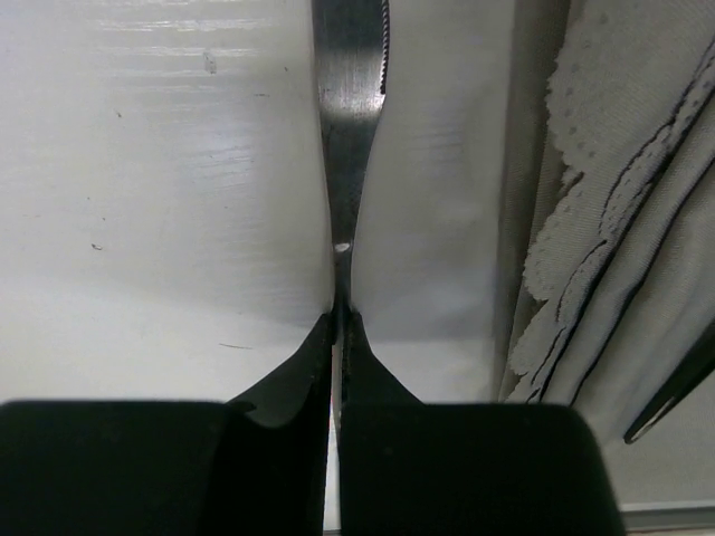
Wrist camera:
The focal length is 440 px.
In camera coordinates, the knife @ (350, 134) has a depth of 3.9 in.
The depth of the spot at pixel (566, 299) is 4.6 in.
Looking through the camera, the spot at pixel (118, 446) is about 1.3 in away.
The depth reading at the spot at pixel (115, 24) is 3.2 in.
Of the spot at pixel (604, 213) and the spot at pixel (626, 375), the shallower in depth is the spot at pixel (604, 213).
